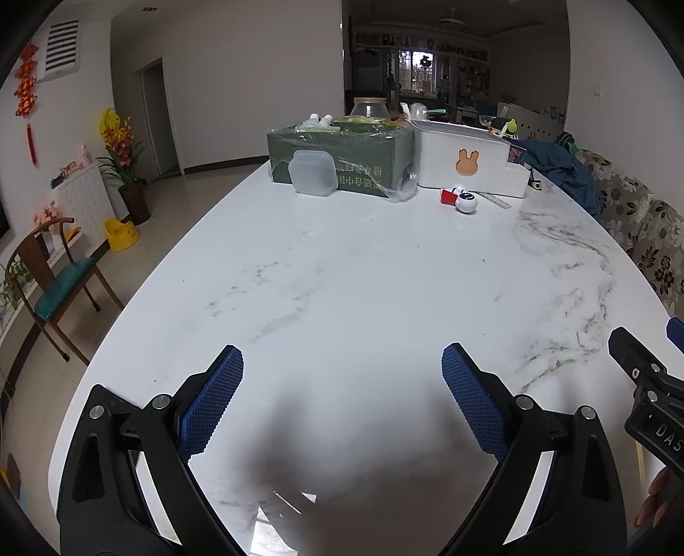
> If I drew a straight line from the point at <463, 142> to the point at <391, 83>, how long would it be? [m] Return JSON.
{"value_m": 4.79}
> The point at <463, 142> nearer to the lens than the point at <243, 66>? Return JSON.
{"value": true}
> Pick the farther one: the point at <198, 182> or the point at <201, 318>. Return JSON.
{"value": "point at <198, 182>"}
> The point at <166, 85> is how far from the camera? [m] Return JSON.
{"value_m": 2.14}
